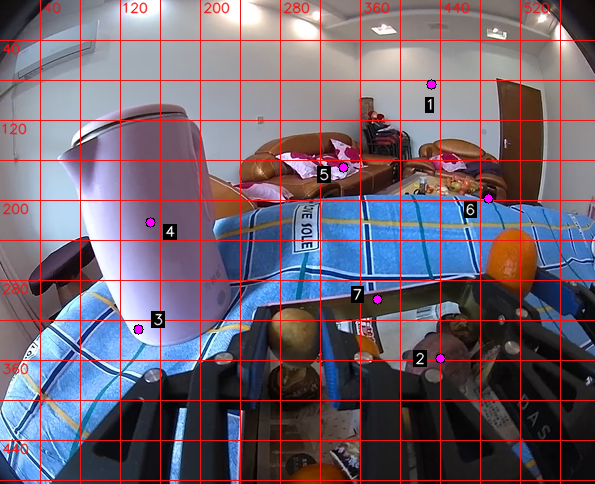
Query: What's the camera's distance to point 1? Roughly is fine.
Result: Depth: 2842 mm.
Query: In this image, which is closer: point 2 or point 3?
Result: Point 2, I think.
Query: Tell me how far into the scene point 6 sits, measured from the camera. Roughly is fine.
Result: It's about 2203 mm away.
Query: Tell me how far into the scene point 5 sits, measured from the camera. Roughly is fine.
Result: It's about 2374 mm away.
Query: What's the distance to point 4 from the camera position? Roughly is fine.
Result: Roughly 158 mm.
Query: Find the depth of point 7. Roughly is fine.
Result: It's roughly 177 mm from the lens.
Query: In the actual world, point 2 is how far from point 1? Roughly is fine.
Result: Straight line: 4459 mm.
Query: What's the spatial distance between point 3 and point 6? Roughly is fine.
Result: Roughly 3334 mm.
